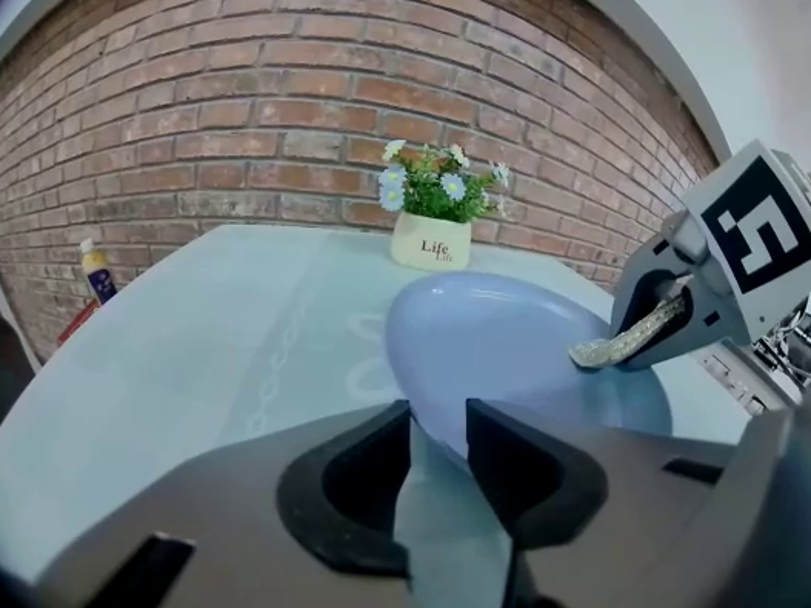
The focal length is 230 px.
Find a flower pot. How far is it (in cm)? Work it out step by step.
Position in the image: (427, 243)
Endpoints: (393, 237), (470, 250)
Size in the image = sqrt((470 - 393)^2 + (250 - 237)^2) = 78 px
Real size ≈ 11.6 cm
Depth = focal length * real size / size in the image = 230 * 11.6 / 78 = 34.2 cm
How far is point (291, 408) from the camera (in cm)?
11.7
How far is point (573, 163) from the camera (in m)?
0.487
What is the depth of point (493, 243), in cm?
54.3
